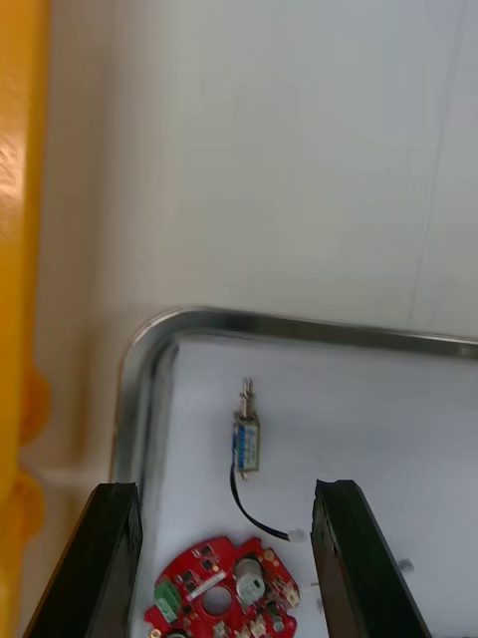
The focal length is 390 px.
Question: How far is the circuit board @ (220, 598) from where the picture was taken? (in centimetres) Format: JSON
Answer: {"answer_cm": 24.1}

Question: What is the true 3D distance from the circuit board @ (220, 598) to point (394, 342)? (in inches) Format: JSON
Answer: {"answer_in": 7.5}

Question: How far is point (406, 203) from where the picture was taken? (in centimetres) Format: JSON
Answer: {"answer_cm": 23.5}

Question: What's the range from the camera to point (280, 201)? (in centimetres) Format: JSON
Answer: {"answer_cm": 22.4}

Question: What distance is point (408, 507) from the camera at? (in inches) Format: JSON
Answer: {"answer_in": 10.1}

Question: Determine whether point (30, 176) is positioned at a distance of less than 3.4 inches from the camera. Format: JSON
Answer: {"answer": false}

